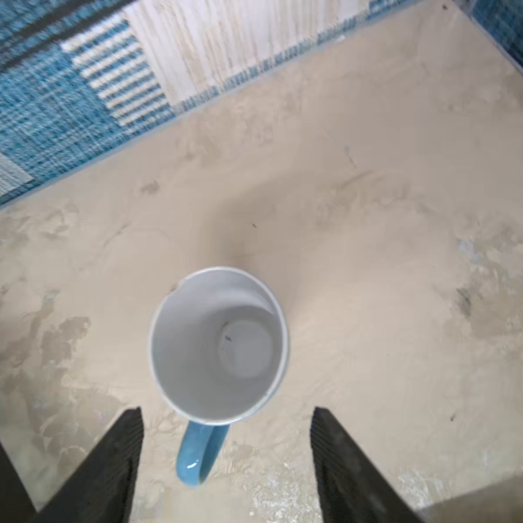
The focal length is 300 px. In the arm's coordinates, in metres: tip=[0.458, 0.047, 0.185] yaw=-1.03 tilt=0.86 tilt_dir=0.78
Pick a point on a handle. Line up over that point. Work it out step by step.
Handle: pixel (202, 441)
Going straight down, the gripper lands at: (259, 413)
Error right in the picture: about -0.037 m
Error up in the picture: about -0.016 m
Picture right, in the arm's axes = (cos(yaw), sin(yaw)) = (cos(-1.03), sin(-1.03)) = (0.515, -0.857)
Picture up, in the arm's axes = (-sin(yaw), cos(yaw)) = (0.857, 0.515)
Move = error right * picture right + error up * picture up = -0.037 * (0.515, -0.857) + (-0.016) * (0.857, 0.515) = (-0.033, 0.023) m
New position = tip + move = (0.458, 0.047) + (-0.033, 0.023) = (0.425, 0.070) m
Distance to move = sqrt((-0.033)^2 + 0.023^2) = 0.040 m
Lined up before the move (within 0.02 m)? 0.040 >= 0.02, so no
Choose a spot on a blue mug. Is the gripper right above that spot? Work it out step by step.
Blue mug: pixel (231, 349)
Going straight down, the gripper lands at: (259, 413)
Error right in the picture: about -0.039 m
Error up in the picture: about 0.040 m
Picture right, in the arm's axes = (cos(yaw), sin(yaw)) = (cos(-1.03), sin(-1.03)) = (0.515, -0.857)
Picture up, in the arm's axes = (-sin(yaw), cos(yaw)) = (0.857, 0.515)
Move = error right * picture right + error up * picture up = -0.039 * (0.515, -0.857) + 0.040 * (0.857, 0.515) = (0.014, 0.054) m
New position = tip + move = (0.458, 0.047) + (0.014, 0.054) = (0.472, 0.101) m
Distance to move = sqrt(0.014^2 + 0.054^2) = 0.056 m
Lined up (within 0.02 m)? 0.056 >= 0.02, so no
